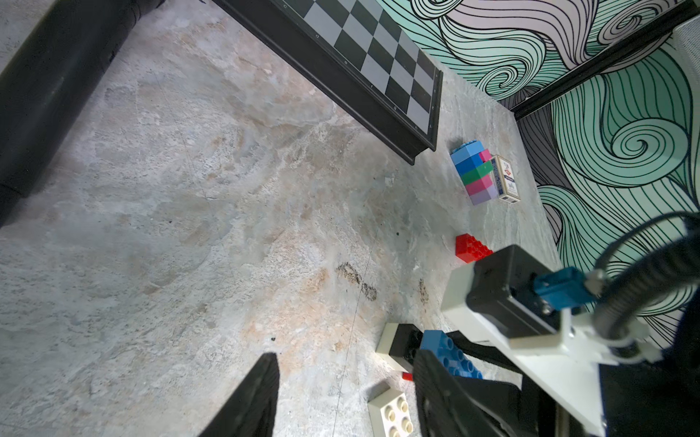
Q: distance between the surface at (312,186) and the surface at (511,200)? 46.9 cm
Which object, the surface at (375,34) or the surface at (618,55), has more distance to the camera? the surface at (618,55)
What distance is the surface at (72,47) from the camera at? 15.6 cm
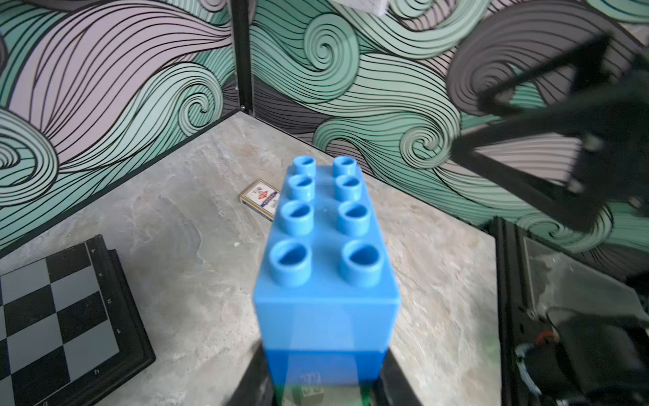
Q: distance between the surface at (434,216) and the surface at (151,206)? 58.0 cm
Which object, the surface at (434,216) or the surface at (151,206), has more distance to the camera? the surface at (434,216)
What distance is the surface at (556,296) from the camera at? 44.1 cm
